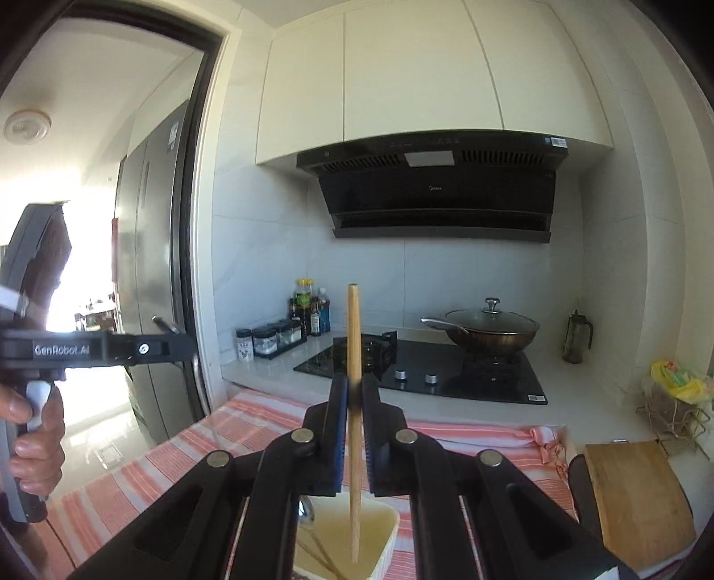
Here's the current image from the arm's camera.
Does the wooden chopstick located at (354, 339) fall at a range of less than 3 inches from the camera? No.
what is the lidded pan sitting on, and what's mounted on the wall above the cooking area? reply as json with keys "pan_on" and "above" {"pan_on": "black gas stove", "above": "black range hood"}
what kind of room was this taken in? it's a kitchen with pale cabinets and light walls.
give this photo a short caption robot gripper at work in a kitchen
